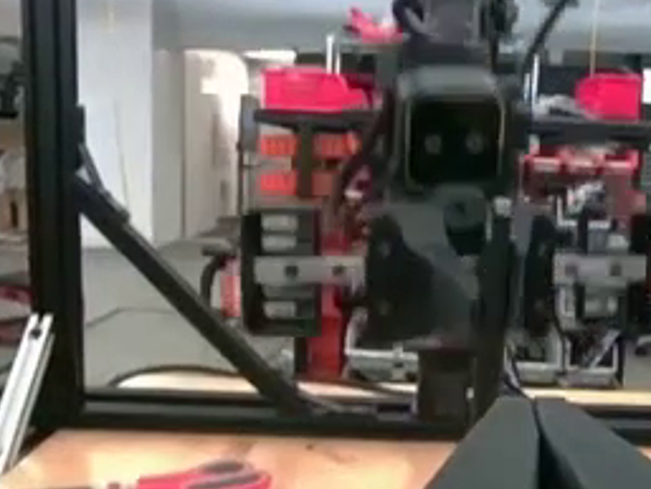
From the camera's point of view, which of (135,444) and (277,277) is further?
(135,444)

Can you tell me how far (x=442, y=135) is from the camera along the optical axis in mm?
361

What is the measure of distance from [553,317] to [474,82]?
0.111 meters

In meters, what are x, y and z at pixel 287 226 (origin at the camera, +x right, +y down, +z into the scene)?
(-0.015, -0.007, 0.367)

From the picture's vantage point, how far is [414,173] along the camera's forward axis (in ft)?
1.206

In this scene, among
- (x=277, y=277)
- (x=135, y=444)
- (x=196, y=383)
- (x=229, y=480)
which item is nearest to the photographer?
(x=277, y=277)

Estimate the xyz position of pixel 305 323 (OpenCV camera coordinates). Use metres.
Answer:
(-0.008, 0.035, 0.371)

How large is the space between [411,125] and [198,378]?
0.609 meters

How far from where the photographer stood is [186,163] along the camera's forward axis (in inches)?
207.35

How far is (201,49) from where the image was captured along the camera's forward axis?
17.239ft

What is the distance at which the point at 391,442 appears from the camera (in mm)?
745

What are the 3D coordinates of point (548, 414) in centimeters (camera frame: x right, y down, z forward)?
(2.7, 2.0, 9.4)

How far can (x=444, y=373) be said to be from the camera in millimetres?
758

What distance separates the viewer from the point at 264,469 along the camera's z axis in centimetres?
68.2

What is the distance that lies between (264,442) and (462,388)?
18.7 cm

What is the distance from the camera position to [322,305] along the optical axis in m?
0.368

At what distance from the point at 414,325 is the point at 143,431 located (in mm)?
524

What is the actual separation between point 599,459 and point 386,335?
0.253 metres

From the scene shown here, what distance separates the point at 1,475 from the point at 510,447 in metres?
0.672

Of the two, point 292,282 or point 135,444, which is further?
point 135,444

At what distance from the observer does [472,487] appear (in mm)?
75

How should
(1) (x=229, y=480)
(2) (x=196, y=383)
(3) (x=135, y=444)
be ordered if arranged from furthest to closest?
1. (2) (x=196, y=383)
2. (3) (x=135, y=444)
3. (1) (x=229, y=480)
